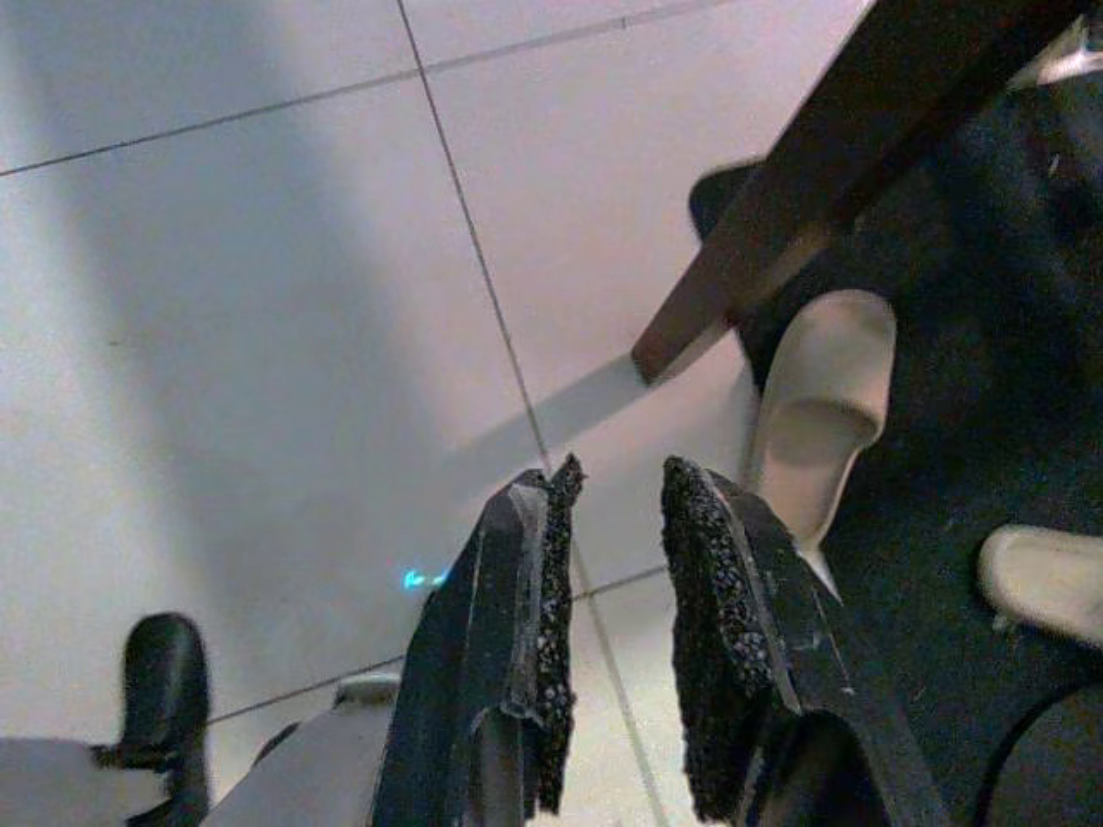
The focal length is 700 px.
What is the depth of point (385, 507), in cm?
65.8
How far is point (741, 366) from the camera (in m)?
0.693
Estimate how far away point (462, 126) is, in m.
0.724
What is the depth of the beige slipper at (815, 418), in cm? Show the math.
Actual span ≈ 10.6 cm
Edge pixels: (762, 403), (878, 437)
Span in pixels = sqrt((878 - 762)^2 + (437 - 403)^2) = 121 px
Depth = focal length * actual span / span in pixels = 700 * 10.6 / 121 = 61.3 cm
